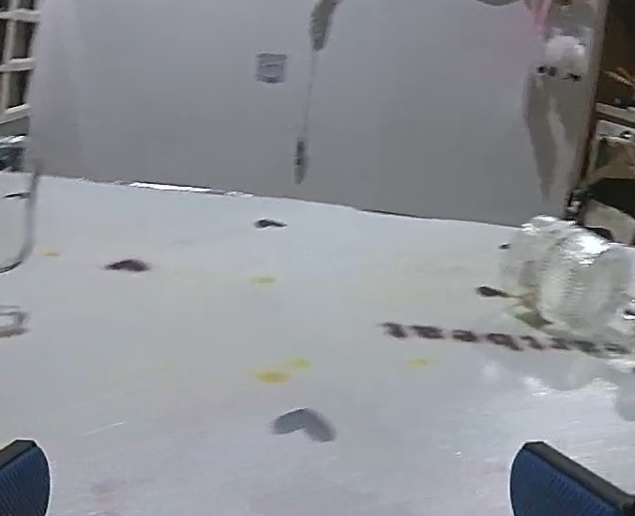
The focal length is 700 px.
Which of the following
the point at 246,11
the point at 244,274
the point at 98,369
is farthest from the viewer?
the point at 246,11

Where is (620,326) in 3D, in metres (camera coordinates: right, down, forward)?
(0.216, 0.047, 0.464)

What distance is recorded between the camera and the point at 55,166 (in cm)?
131.7

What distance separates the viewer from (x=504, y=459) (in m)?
0.313

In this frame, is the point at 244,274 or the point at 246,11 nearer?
the point at 244,274

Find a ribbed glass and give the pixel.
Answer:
(573, 271)

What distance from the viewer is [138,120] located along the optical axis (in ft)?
4.307

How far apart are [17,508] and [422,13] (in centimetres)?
131.8

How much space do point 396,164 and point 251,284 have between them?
92.9 centimetres

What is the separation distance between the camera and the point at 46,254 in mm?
497

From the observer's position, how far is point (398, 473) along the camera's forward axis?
0.293 metres

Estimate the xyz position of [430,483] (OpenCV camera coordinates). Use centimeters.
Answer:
(5.0, 9.7, 28.8)

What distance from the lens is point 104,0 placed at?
4.064ft

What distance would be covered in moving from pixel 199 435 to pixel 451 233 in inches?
19.25

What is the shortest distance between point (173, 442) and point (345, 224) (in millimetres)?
445

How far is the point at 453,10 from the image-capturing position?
1.299 metres

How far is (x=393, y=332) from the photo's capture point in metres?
0.449

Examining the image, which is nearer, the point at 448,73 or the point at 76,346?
the point at 76,346
